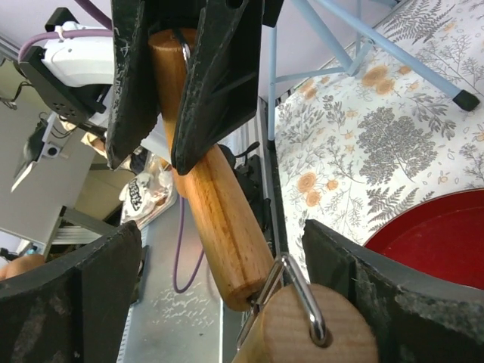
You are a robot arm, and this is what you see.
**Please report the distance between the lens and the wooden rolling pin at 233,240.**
12.2 cm

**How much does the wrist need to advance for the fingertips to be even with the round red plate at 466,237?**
9.7 cm

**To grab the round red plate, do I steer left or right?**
right

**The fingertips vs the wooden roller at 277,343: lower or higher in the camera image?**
higher

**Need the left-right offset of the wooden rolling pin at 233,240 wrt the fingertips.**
right: 0.4 cm

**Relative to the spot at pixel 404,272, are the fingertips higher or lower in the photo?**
higher

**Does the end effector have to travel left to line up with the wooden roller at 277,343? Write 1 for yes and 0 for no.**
0

